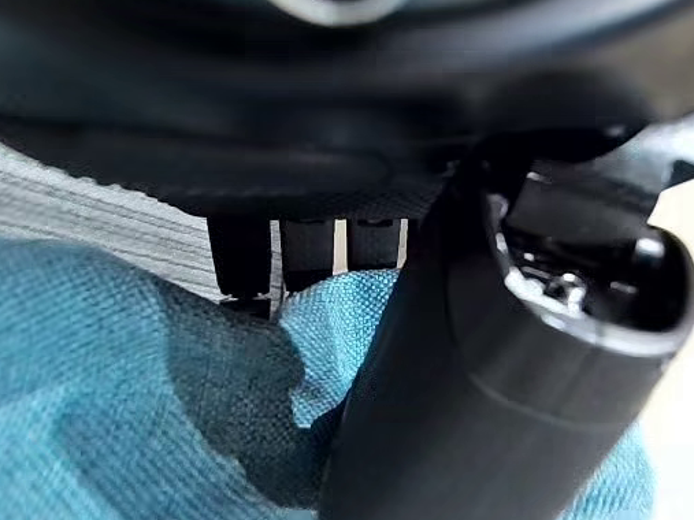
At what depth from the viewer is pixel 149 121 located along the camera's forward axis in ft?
0.207

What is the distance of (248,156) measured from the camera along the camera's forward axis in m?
0.070

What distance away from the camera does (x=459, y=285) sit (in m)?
0.065

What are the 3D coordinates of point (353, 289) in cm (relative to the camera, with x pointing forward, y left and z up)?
(11.8, -0.2, -0.8)

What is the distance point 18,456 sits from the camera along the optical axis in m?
0.090

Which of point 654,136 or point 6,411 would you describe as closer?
point 654,136

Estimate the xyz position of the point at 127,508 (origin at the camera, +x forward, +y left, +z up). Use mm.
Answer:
(90, 47, -54)

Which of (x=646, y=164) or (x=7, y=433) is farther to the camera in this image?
(x=7, y=433)

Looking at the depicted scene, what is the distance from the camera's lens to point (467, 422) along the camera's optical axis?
69 mm

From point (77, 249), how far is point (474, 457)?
0.325ft

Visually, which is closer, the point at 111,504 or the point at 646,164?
the point at 646,164

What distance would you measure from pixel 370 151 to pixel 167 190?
0.139ft

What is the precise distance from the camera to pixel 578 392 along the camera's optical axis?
0.204ft

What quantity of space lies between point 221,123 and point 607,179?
6.0cm

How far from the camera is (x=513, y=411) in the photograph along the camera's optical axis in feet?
0.213

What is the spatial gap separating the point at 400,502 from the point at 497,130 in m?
0.073

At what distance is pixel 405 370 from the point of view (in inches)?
2.94

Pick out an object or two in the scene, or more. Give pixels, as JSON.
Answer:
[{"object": "cloth", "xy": [59, 426]}]
